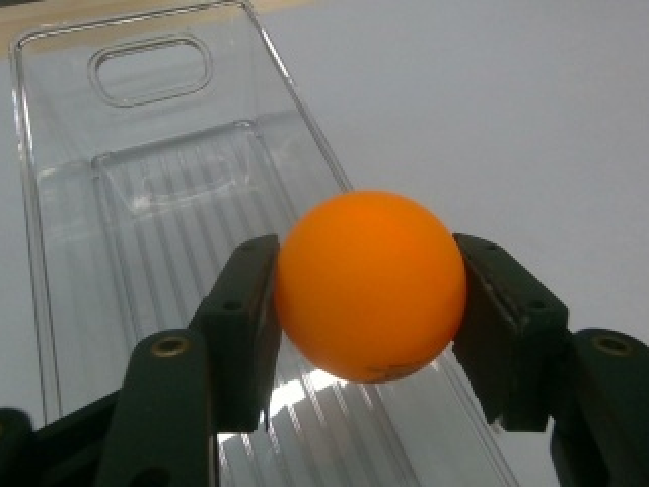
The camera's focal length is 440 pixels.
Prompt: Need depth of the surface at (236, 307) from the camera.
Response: ~7.5 cm

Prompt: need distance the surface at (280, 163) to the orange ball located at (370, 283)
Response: ~18.8 cm

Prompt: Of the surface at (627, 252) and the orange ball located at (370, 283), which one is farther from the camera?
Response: the surface at (627, 252)

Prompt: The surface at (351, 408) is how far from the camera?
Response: ~18.0 cm

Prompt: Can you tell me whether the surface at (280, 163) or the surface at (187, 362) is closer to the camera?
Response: the surface at (187, 362)

